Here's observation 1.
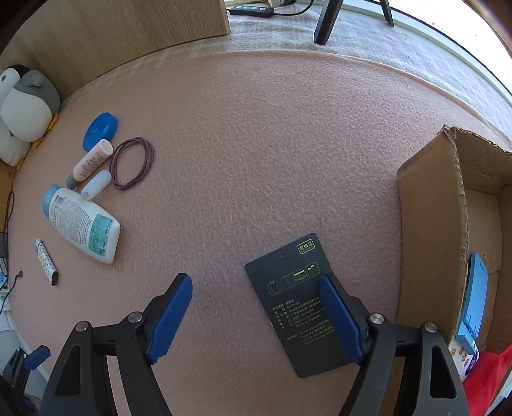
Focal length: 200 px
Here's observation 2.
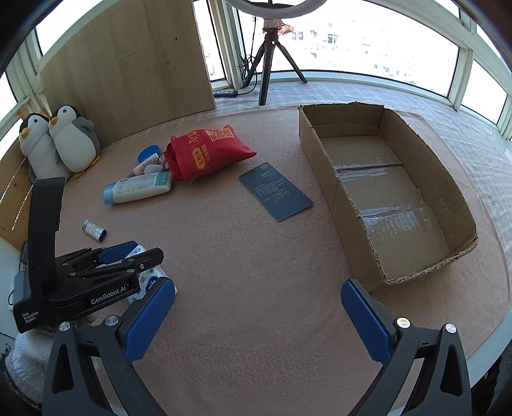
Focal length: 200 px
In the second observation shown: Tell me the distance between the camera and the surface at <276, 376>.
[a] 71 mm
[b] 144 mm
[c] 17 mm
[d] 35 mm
[b] 144 mm

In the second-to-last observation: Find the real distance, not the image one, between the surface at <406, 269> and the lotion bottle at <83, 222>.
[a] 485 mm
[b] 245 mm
[b] 245 mm

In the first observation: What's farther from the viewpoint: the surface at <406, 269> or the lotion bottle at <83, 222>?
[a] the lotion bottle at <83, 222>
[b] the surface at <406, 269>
[a] the lotion bottle at <83, 222>

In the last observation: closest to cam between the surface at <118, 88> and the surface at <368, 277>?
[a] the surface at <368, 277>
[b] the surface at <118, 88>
[a] the surface at <368, 277>

